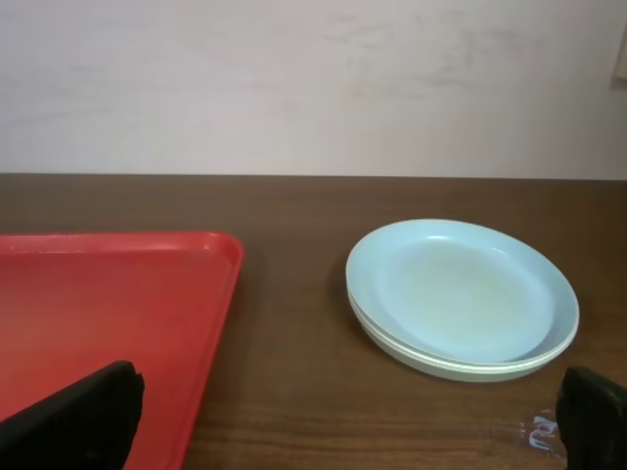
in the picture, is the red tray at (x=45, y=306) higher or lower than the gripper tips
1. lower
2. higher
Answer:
2
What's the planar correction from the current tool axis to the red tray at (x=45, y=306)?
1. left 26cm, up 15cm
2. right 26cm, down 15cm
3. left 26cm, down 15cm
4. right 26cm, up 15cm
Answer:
3
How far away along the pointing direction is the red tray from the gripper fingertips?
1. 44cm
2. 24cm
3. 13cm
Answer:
2
